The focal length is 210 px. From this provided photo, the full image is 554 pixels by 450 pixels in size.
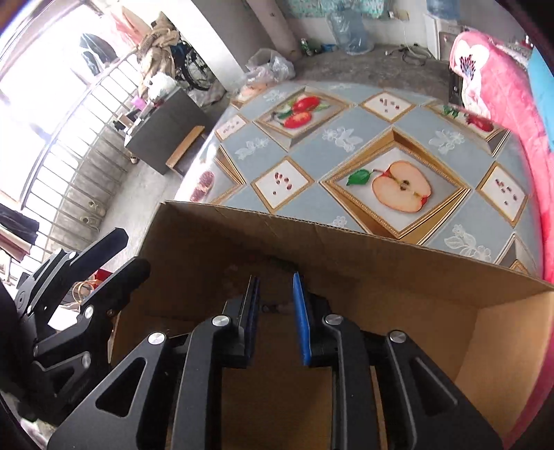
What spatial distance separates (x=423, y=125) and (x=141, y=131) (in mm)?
1482

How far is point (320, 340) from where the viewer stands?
0.236 feet

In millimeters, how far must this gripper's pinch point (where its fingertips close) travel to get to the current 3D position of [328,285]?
89

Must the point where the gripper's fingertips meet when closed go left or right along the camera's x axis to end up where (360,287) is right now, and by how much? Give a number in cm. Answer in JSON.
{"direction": "right", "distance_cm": 8.0}

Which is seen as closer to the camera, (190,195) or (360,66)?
(190,195)

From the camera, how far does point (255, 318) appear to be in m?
0.088

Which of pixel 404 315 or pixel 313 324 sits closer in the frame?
pixel 313 324

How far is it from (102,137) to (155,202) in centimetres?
133.0

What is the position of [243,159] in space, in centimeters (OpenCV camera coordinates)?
(-5.0, -11.5, 33.3)

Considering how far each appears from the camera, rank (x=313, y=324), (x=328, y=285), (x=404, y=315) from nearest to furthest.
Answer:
1. (x=313, y=324)
2. (x=404, y=315)
3. (x=328, y=285)

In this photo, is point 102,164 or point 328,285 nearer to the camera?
point 328,285

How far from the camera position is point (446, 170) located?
0.185 meters

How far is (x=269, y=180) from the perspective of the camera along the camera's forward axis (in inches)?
11.45

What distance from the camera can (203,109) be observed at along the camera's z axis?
161.2 cm

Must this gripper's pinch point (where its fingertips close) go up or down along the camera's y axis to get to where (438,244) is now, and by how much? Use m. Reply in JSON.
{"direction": "up", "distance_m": 0.021}

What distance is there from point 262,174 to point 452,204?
0.253 meters

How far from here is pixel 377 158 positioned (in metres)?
0.233

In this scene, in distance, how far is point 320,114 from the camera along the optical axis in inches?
12.03

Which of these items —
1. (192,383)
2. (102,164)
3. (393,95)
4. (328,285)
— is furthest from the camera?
(102,164)

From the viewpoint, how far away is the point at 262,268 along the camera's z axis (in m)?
0.235

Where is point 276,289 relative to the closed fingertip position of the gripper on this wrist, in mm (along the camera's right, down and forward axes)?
(2, 27, 90)

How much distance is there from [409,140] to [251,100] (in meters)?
0.345

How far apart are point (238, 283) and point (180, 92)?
1.402 m

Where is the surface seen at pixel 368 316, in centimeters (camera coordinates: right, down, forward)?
(8.6, 8.0, 17.1)

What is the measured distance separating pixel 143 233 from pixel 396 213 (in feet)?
4.868

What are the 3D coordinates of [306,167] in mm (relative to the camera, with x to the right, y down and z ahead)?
(43, -83, 273)

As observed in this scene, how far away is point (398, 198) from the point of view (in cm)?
20.5
